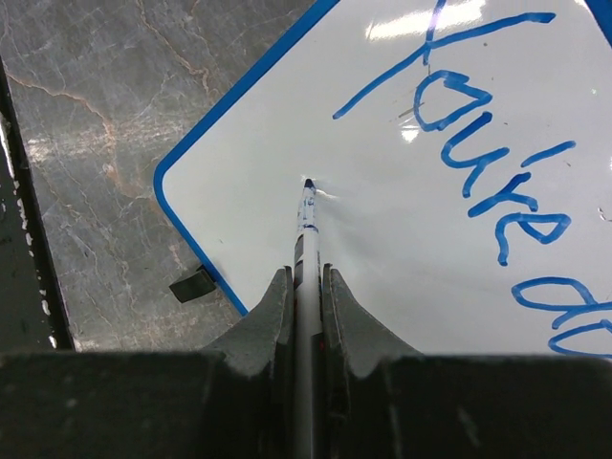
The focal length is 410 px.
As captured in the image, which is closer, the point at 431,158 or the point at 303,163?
the point at 431,158

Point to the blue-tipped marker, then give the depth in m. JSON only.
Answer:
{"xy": [307, 218], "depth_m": 0.165}

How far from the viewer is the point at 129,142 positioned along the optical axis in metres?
0.25

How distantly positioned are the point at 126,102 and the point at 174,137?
1.35 inches

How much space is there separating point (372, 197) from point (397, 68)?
0.172ft

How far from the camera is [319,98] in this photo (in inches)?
6.63

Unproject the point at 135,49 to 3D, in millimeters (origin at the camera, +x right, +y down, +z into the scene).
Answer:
(-104, -110, 253)

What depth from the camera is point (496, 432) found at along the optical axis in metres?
0.03

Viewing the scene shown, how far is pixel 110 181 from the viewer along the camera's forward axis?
0.25 m

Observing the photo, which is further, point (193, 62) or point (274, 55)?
point (193, 62)

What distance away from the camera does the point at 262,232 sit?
209 millimetres

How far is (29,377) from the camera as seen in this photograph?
0.03m

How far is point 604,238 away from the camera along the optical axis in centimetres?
14.6

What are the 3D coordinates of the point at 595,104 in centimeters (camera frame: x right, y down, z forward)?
(9.4, -4.1, 13.1)

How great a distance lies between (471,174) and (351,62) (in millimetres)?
63

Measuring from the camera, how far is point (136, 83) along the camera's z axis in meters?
0.25

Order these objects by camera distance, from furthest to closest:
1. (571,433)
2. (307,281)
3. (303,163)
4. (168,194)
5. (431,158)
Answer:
(168,194), (303,163), (431,158), (307,281), (571,433)

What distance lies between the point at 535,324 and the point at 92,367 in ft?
0.59
